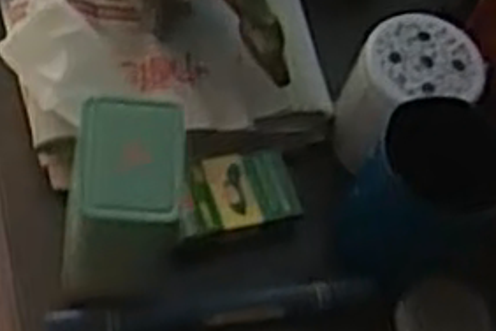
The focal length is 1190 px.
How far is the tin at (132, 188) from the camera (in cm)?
76.1
